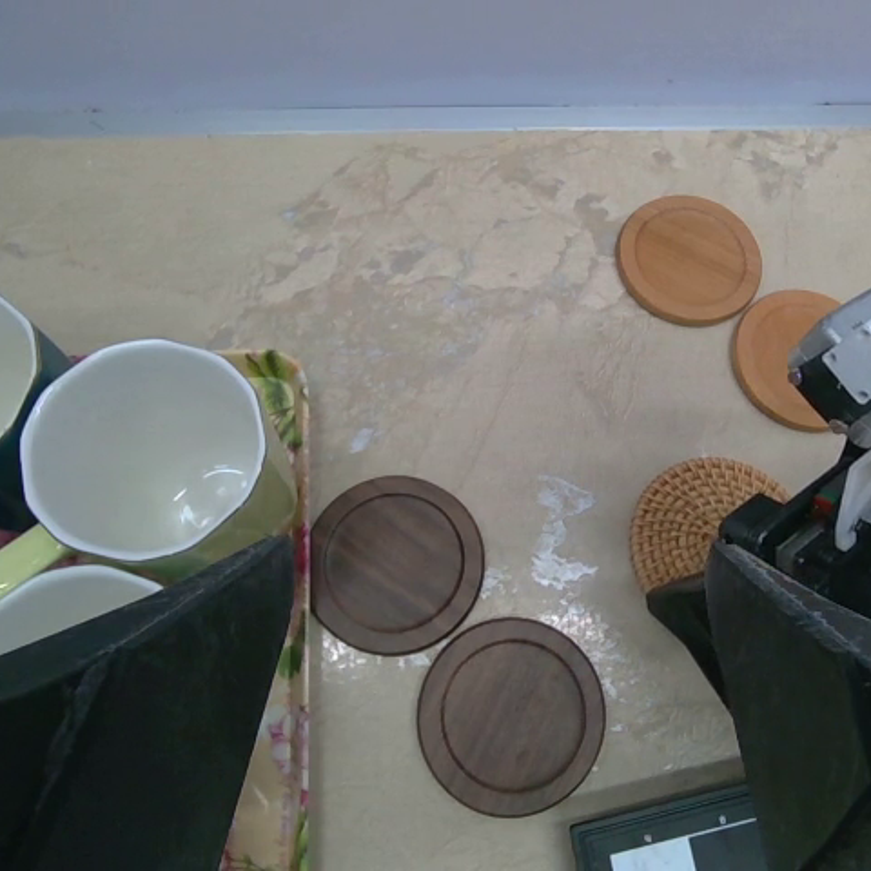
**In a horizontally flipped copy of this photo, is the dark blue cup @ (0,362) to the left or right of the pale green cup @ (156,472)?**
right

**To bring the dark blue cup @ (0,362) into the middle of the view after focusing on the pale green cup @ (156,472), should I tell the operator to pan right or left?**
left

